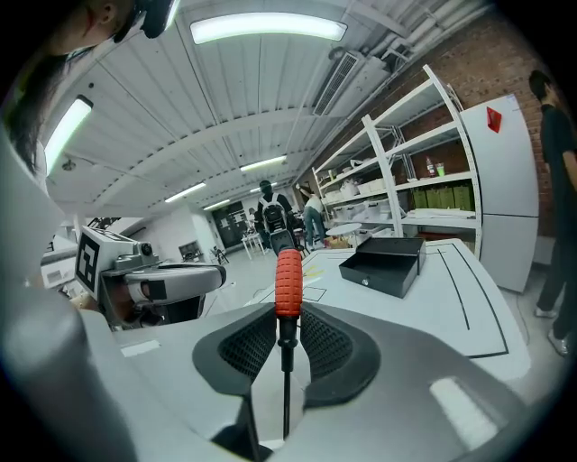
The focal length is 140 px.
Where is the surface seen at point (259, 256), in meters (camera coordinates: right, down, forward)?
(-0.960, 0.746, 4.386)

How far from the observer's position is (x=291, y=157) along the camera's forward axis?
415.6cm

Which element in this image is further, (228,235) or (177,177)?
(228,235)

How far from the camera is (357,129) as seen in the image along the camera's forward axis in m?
2.124

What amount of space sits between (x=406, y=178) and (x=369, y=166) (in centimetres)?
61.2

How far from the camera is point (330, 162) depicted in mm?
2649

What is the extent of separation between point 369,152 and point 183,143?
3288 mm

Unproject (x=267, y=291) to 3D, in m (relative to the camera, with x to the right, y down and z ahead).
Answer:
(-0.095, 0.260, 0.581)

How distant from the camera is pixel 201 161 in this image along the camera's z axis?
262.7 cm

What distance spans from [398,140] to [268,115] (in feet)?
6.886

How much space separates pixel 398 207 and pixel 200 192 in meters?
5.345

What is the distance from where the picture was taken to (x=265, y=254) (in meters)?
4.358

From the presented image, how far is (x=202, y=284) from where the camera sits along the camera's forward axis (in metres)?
0.114

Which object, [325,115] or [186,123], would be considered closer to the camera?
[186,123]

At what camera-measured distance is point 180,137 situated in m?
1.623

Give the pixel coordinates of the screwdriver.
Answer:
[288, 282]

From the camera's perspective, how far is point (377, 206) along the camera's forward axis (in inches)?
66.60

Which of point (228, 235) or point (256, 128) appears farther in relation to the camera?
point (228, 235)
